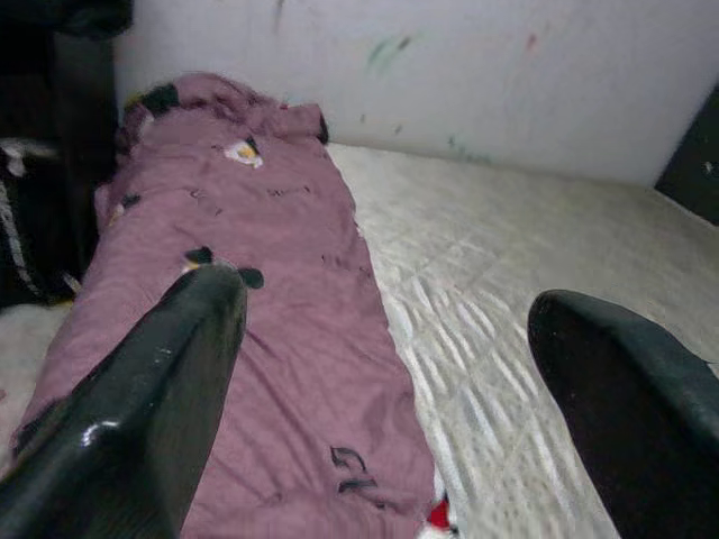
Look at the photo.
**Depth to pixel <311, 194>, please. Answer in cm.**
94.4 centimetres

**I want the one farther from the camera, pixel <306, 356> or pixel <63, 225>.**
Pixel <63, 225>

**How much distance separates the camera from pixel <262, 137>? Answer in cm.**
111.9 centimetres

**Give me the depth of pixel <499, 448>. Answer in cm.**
54.9 centimetres

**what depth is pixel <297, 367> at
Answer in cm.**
55.2 centimetres

